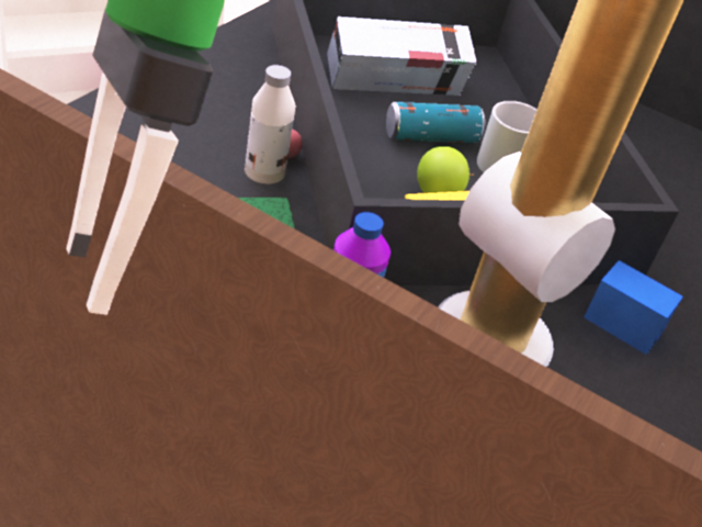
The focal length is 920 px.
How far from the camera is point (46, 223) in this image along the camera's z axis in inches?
28.18

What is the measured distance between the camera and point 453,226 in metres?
1.043

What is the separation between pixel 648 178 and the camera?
1.138m

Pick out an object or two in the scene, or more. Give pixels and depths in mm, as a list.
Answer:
- block (632, 306): 1058 mm
- box (399, 56): 1346 mm
- can (434, 122): 1291 mm
- bottle (270, 127): 1137 mm

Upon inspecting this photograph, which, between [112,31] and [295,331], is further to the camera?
[295,331]

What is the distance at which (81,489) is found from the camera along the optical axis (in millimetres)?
924

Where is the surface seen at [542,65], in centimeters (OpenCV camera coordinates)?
(29.4, -30.4, 141.5)

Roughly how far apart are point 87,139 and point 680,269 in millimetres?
847

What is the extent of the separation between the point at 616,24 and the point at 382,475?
398 mm

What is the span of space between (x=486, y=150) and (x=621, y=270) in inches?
11.22

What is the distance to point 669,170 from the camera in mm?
1390

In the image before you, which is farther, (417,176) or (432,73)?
(432,73)

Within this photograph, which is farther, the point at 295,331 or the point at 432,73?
the point at 432,73

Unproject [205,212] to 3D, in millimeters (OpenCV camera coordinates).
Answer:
(-96, -34, 609)

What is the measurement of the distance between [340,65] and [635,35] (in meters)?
0.664

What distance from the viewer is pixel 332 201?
3.577 feet

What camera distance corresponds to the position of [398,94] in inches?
55.54

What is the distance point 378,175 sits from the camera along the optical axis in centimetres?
124.6
